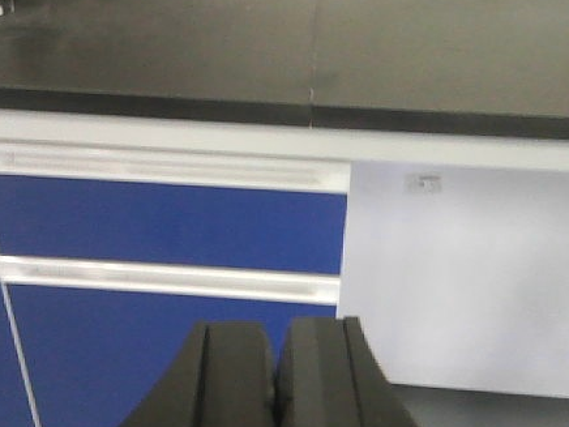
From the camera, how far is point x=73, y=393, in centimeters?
Approx. 84.3 cm.

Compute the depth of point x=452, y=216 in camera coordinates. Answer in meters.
Approx. 1.046 m.

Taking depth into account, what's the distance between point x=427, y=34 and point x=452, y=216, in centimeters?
Approx. 36.5 cm.

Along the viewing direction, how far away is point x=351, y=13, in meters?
Approx. 0.828 m.

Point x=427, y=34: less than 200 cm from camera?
Yep.

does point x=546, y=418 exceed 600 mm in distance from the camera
Yep.

